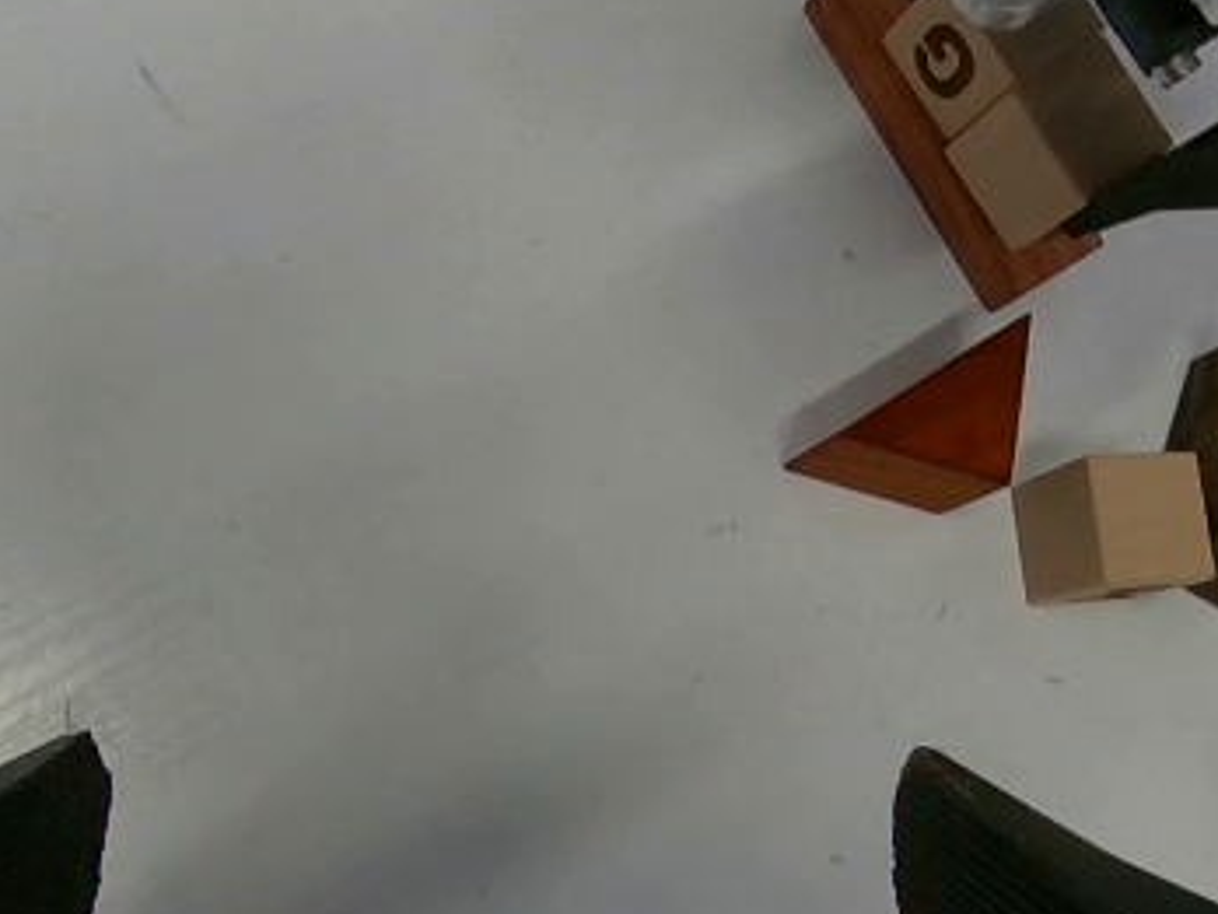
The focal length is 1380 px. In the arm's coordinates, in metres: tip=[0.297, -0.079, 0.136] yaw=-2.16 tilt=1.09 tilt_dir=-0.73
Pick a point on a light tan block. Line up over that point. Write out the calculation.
Light tan block: pixel (1114, 527)
Spot straight below the gripper: (349, 815)
Error right in the picture ≈ 0.162 m
Error up in the picture ≈ 0.065 m
Picture right, in the arm's axes = (cos(yaw), sin(yaw)) = (cos(-2.16), sin(-2.16)) = (-0.556, -0.831)
Picture up, in the arm's axes = (-sin(yaw), cos(yaw)) = (0.831, -0.556)
Move = error right * picture right + error up * picture up = 0.162 * (-0.556, -0.831) + 0.065 * (0.831, -0.556) = (-0.036, -0.171) m
New position = tip + move = (0.297, -0.079) + (-0.036, -0.171) = (0.261, -0.250) m
Length of the move = sqrt((-0.036)^2 + (-0.171)^2) = 0.175 m
Lined up before the move (within 0.02 m)? 0.175 >= 0.02, so no
